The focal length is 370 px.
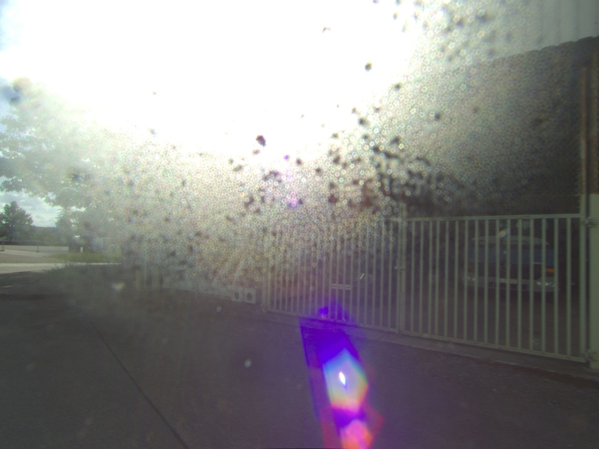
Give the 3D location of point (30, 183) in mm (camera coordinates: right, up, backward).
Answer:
(-11634, 1688, -16025)

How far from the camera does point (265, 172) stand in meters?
14.7

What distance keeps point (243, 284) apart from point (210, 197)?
15.8 feet

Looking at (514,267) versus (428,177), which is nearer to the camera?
(514,267)

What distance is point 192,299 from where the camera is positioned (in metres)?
8.82

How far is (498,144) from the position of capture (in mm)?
12260

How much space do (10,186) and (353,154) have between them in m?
15.6

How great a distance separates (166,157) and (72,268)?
232 inches

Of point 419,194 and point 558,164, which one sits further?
point 419,194

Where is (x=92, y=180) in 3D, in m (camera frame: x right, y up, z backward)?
(-10.71, 2.16, -19.12)

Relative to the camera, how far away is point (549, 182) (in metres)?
15.8

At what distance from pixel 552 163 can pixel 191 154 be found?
12.8 metres

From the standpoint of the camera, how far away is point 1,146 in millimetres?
16602

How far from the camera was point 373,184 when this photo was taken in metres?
18.3

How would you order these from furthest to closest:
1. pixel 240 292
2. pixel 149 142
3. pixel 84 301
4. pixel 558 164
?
1. pixel 558 164
2. pixel 149 142
3. pixel 84 301
4. pixel 240 292

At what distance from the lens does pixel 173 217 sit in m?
11.4

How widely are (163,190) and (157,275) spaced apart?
2.50 meters

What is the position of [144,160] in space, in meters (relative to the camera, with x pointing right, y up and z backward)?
(-4.39, 1.75, -10.51)

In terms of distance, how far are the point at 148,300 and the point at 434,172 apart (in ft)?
40.7

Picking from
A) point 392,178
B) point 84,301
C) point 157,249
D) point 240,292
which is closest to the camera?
point 240,292

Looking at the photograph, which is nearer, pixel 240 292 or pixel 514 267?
pixel 514 267

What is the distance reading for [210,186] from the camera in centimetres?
1268

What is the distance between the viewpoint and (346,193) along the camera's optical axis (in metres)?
20.1
